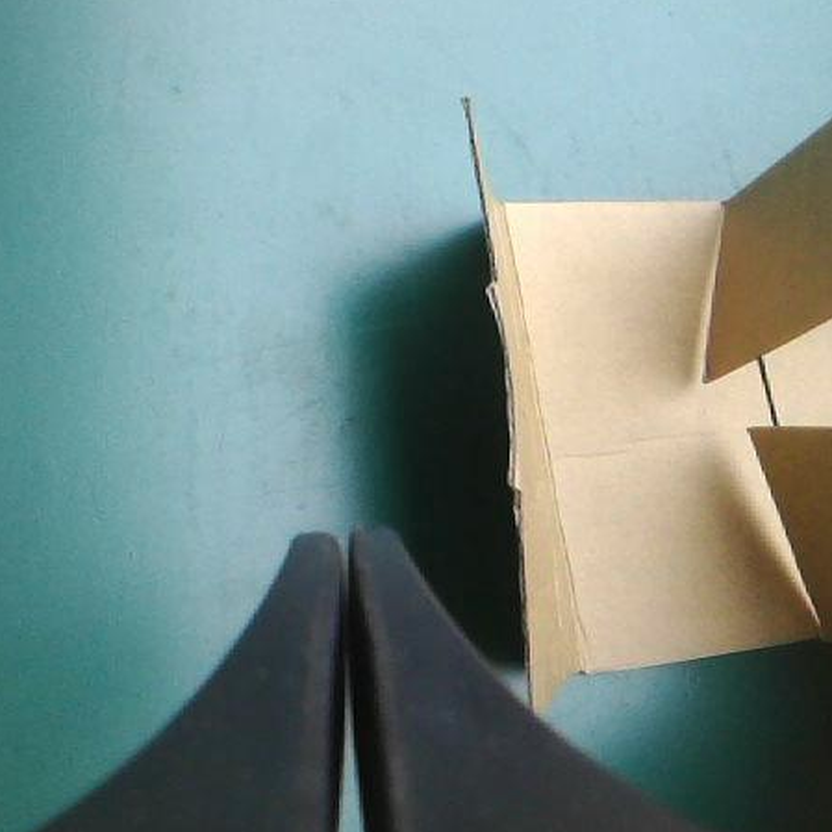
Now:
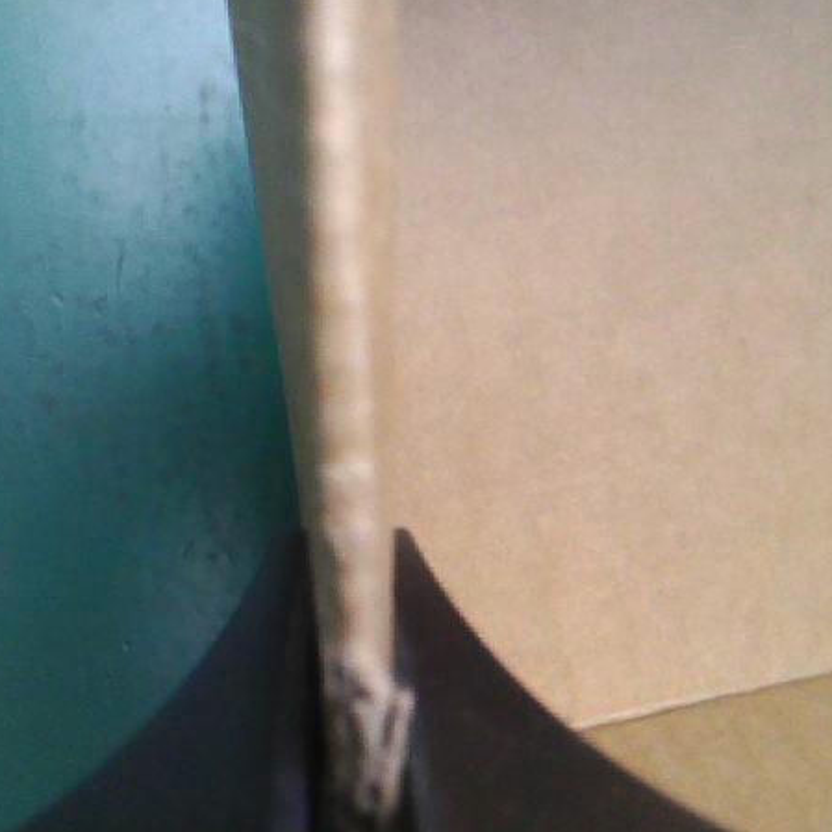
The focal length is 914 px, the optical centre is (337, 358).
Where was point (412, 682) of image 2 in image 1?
on the gripper
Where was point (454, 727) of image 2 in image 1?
on the gripper
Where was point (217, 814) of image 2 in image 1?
on the gripper
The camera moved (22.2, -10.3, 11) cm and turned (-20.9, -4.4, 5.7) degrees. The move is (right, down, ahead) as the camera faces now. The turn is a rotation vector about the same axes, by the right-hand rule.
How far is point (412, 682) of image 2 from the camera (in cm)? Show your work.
In image 1: it moves with the camera, so can't triangulate
Estimated depth: about 8.1 cm
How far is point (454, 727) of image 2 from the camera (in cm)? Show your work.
In image 1: it moves with the camera, so can't triangulate
Estimated depth: about 7.3 cm
